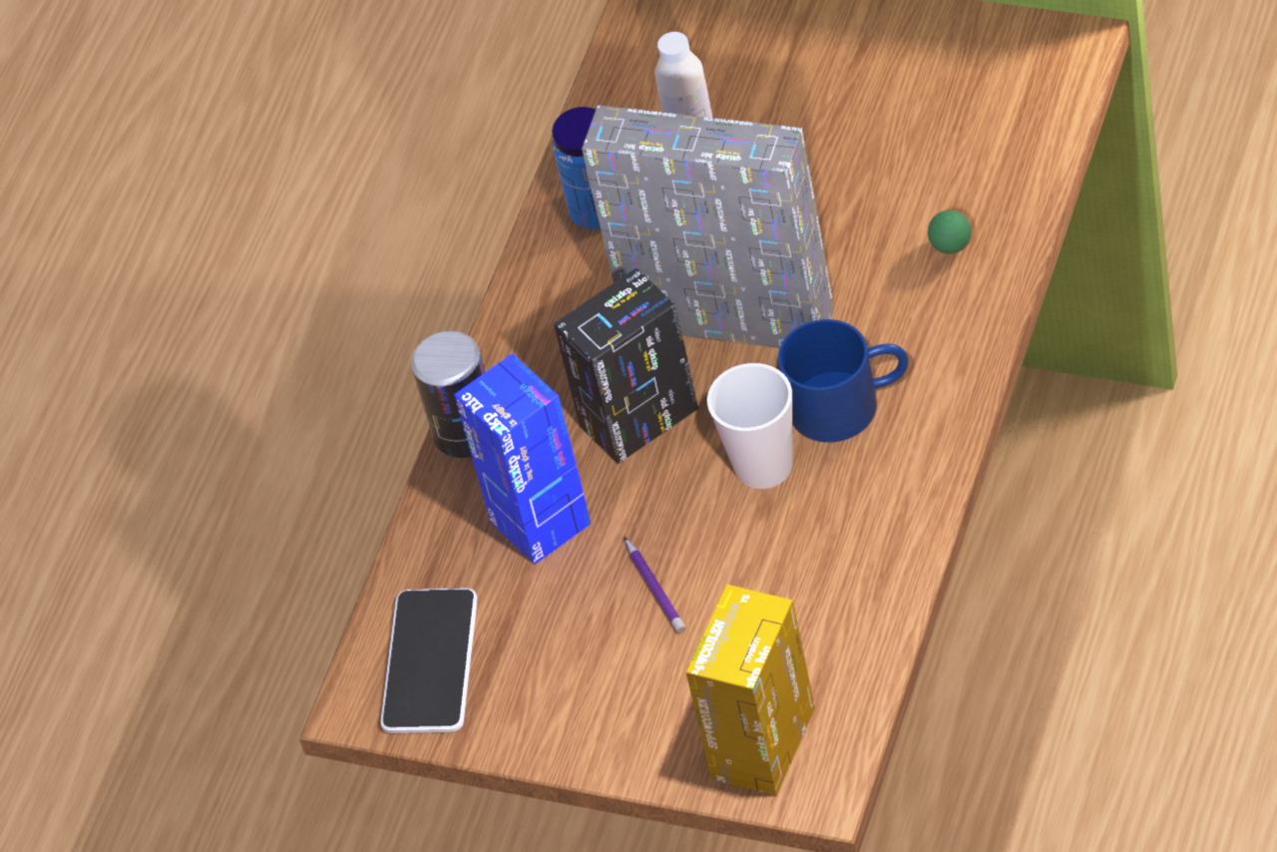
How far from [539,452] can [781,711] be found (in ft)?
1.140

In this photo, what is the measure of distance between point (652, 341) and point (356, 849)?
0.851 meters

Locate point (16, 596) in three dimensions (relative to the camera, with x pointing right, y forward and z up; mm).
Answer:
(-695, 5386, -190)

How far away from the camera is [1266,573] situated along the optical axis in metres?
5.158

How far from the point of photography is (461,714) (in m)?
4.444

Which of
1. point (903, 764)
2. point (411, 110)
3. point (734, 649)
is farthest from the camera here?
point (411, 110)

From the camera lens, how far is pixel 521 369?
4.437 meters

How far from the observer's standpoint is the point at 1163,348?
17.298ft

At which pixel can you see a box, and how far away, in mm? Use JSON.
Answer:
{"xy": [627, 365], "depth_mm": 4519}

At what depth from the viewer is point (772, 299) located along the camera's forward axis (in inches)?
181.29

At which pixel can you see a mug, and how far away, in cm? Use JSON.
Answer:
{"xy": [833, 378], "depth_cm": 462.7}

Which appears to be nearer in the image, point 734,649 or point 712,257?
point 734,649

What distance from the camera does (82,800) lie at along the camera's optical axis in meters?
5.201

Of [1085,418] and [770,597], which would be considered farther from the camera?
[1085,418]

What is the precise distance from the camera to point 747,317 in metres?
4.639

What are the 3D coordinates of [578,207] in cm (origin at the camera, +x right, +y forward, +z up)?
(-6.0, 476.3, 21.6)

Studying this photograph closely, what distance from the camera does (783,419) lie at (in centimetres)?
448.6

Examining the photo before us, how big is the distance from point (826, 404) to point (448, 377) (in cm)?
35.7

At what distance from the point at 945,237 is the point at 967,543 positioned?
2.121 ft
